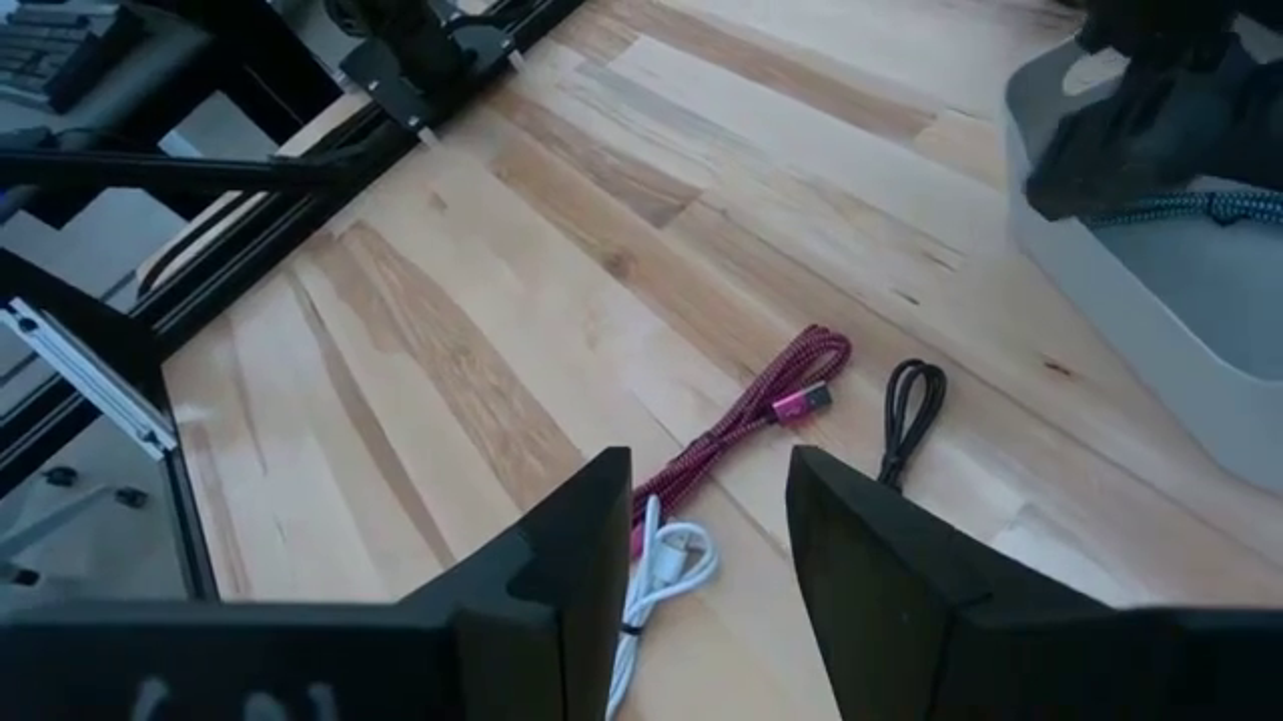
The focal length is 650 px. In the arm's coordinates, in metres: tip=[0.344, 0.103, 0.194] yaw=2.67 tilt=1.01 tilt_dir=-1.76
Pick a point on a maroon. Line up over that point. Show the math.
Maroon: pixel (752, 419)
Spot straight below the gripper: (881, 657)
Error right in the picture ~ -0.040 m
Error up in the picture ~ 0.112 m
Picture right, in the arm's axes = (cos(yaw), sin(yaw)) = (cos(2.67), sin(2.67)) = (-0.891, 0.454)
Picture up, in the arm's axes = (-sin(yaw), cos(yaw)) = (-0.454, -0.891)
Move = error right * picture right + error up * picture up = -0.040 * (-0.891, 0.454) + 0.112 * (-0.454, -0.891) = (-0.015, -0.118) m
New position = tip + move = (0.344, 0.103) + (-0.015, -0.118) = (0.329, -0.015) m
Distance to move = sqrt((-0.015)**2 + (-0.118)**2) = 0.119 m
Lined up already (within 0.02 m)? 0.119 >= 0.02, so no
